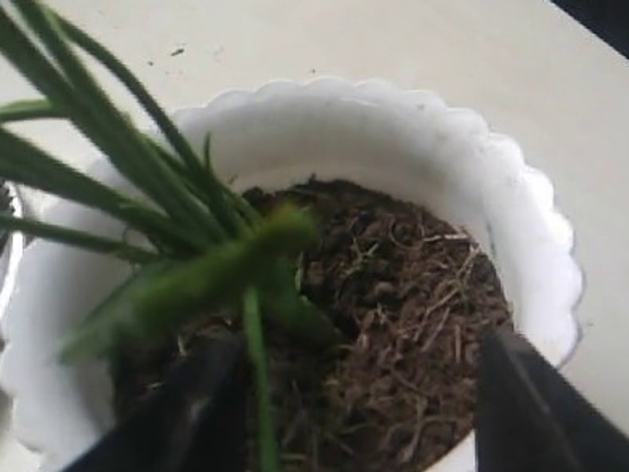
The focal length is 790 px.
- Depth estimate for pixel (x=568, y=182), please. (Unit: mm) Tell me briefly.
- The range from the camera to pixel (x=568, y=182) is 261 millimeters.
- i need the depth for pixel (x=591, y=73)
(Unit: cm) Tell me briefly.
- Measured from the camera, pixel (x=591, y=73) is 29.1 centimeters away.
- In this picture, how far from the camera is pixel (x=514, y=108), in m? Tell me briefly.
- Pixel (x=514, y=108) is at a depth of 0.287 meters.
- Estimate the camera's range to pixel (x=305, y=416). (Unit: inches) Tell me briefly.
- Pixel (x=305, y=416) sits 6.3 inches from the camera.
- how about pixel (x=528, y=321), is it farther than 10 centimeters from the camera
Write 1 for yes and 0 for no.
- 1
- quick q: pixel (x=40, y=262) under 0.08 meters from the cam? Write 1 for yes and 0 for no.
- 0
